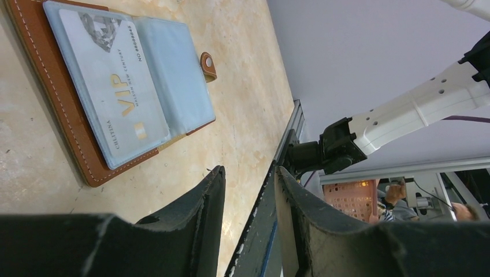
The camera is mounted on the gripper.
axial distance tip to the pale grey VIP card at pixel (96, 34) ... 6.0 centimetres
gripper lateral delta to the card holder at pixel (31, 11) ... 10.7 centimetres to the left
the card holder at pixel (31, 11) forward offset from fingertips along the gripper's pointing direction ... 4.4 centimetres
left/right shift for the pale grey VIP card at pixel (96, 34) ... 9.1 centimetres to the left
